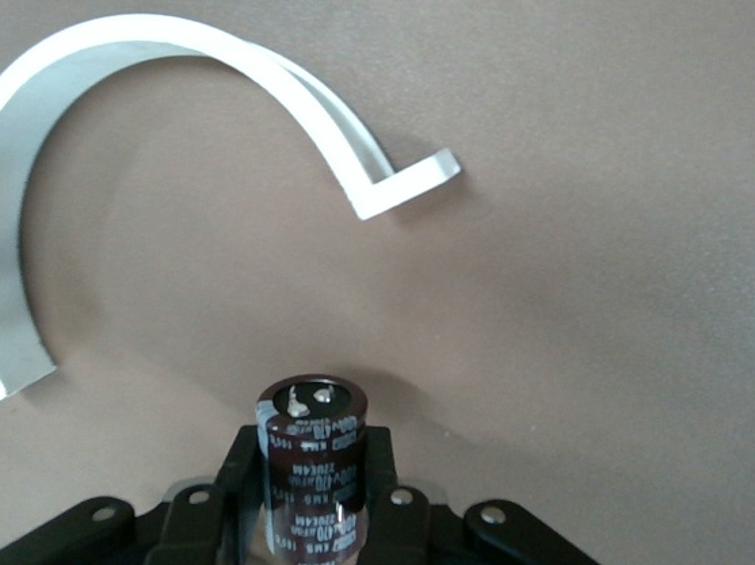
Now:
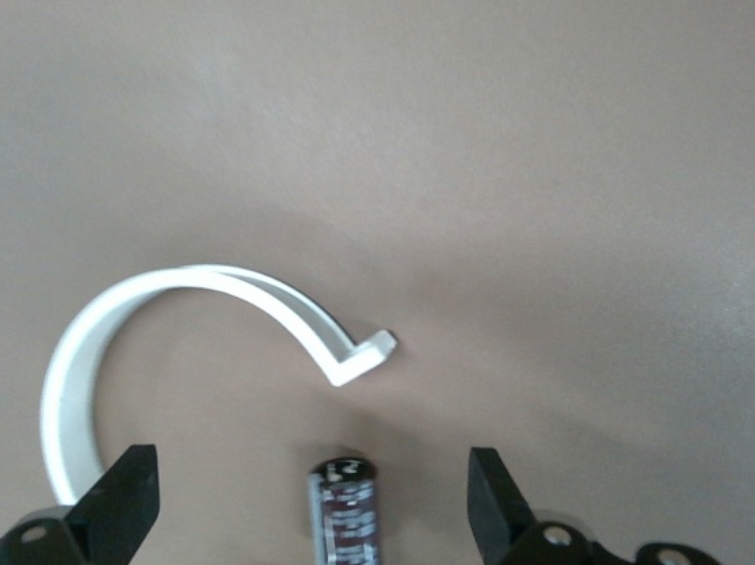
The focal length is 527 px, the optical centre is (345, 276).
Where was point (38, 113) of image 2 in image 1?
out of view
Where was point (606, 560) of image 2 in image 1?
on the gripper
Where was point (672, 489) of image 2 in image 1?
out of view
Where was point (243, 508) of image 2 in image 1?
[214, 390]
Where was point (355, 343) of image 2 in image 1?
[397, 169]
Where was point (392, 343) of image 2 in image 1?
[455, 167]
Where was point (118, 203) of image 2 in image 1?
out of view
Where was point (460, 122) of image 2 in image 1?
out of view
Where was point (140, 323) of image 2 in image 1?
[91, 120]
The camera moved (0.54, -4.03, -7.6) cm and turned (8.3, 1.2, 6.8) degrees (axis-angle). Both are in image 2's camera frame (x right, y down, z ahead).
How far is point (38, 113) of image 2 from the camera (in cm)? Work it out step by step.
Same point in image 1: out of view, so can't triangulate
Depth by eye ≈ 26.3 cm
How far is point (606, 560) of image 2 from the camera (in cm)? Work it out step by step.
Same point in image 1: it moves with the camera, so can't triangulate
Depth by eye ≈ 10.4 cm
